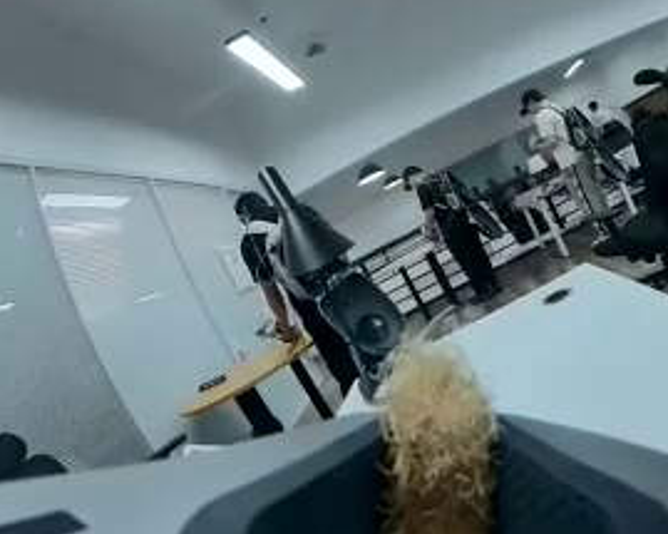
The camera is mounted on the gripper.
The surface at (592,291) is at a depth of 0.56 m.
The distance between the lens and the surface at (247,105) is 5.02 m.
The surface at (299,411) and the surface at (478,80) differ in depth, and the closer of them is the surface at (299,411).
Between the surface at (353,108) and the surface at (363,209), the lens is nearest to the surface at (353,108).
